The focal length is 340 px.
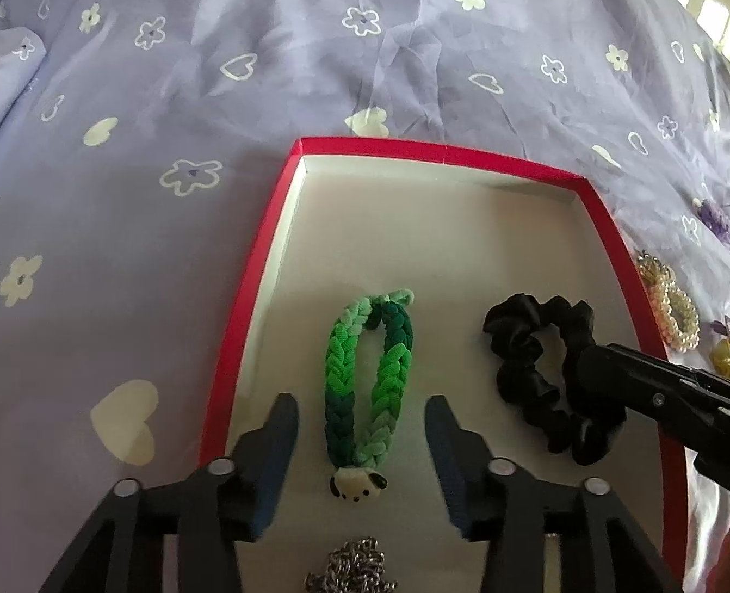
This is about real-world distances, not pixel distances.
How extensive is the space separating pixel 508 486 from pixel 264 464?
0.203 ft

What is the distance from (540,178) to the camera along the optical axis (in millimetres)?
208

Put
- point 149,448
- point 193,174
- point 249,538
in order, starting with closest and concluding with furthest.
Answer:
1. point 249,538
2. point 149,448
3. point 193,174

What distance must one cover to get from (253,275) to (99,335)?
0.09m

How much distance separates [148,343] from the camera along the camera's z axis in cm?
13.2

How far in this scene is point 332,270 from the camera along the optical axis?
17.2 centimetres

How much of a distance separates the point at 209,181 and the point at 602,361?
0.23 m

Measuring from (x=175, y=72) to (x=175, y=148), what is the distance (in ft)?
0.43

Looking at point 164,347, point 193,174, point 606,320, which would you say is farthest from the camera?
point 193,174

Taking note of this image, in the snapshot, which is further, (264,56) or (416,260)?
(264,56)

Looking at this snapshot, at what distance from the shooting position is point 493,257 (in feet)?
0.60

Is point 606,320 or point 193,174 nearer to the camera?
point 606,320

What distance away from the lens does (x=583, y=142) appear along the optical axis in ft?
0.85

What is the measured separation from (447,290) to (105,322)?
0.18 metres

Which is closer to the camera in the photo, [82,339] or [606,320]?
[82,339]

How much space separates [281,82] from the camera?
0.25 meters

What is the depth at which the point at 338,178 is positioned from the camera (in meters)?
0.21

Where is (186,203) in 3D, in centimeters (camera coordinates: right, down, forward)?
(-10.7, -5.7, 17.7)

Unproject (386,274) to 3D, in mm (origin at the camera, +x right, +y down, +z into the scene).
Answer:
(11, -11, 173)

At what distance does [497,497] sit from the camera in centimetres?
6.6

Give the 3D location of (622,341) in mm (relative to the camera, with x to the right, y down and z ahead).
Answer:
(148, 23, 151)

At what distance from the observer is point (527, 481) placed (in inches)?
2.58

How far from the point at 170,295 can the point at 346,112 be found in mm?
202
